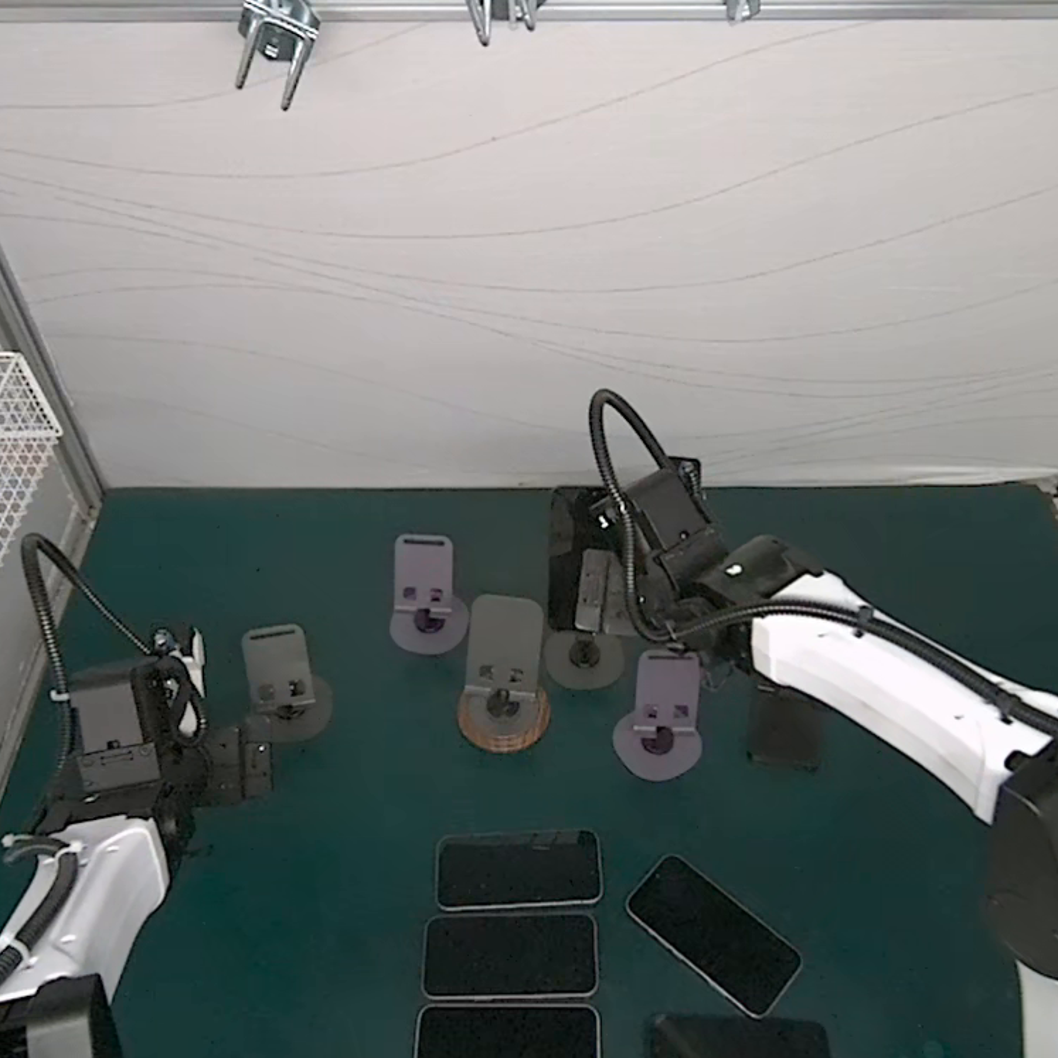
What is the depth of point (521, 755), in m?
1.010
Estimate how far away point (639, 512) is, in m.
0.703
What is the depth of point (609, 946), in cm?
88.4
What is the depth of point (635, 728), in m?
0.973
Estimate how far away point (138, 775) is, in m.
0.693
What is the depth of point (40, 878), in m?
0.562
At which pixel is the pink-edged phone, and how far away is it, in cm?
(555, 956), 89.1 cm
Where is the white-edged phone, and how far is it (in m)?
(526, 1053), 0.833 m
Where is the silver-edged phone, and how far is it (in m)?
(673, 905), 0.910 m
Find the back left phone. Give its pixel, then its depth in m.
(574, 870), 0.919 m
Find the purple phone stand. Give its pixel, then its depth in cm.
(664, 728), 97.4 cm
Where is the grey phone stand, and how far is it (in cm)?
(285, 696), 99.6 cm
